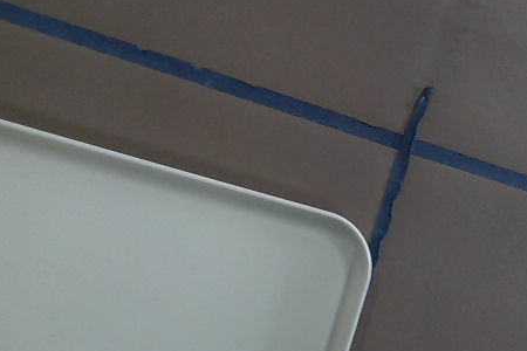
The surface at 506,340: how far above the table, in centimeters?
around 0.0 cm

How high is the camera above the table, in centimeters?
around 32.4 cm

